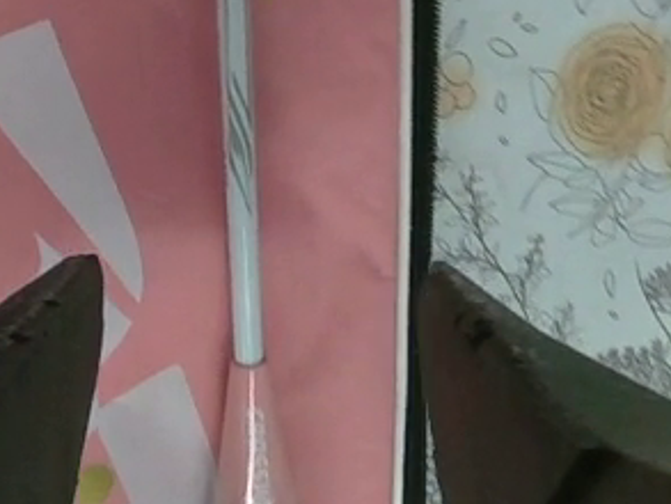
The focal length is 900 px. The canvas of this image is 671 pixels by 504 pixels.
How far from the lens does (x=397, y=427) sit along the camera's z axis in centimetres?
25.3

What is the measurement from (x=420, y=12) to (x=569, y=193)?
0.08 meters

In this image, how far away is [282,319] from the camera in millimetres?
227

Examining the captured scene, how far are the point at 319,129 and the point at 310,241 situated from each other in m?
0.03

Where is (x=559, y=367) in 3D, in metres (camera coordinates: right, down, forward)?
(0.025, 0.013, 0.102)

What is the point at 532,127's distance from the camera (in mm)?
255

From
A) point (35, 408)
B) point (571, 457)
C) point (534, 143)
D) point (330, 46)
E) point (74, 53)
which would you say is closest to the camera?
point (571, 457)

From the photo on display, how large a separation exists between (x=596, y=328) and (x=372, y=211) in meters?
0.10

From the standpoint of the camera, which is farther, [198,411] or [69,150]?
[198,411]

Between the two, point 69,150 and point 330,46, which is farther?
point 330,46

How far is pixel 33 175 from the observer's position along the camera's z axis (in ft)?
0.61

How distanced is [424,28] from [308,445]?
0.11m

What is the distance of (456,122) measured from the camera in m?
0.25

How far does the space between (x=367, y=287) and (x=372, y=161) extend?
0.03 metres

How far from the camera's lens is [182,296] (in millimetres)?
209

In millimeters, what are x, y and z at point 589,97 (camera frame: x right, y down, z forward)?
(72, -44, 258)

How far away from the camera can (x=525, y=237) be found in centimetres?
26.7

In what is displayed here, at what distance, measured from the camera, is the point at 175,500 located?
226mm

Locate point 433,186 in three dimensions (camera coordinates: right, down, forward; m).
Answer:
(0.027, -0.018, 0.248)

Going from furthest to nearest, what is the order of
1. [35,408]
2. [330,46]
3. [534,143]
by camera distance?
[534,143] → [330,46] → [35,408]

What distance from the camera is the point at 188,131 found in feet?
0.65

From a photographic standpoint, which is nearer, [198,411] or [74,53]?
[74,53]

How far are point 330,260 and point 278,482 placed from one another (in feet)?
0.19
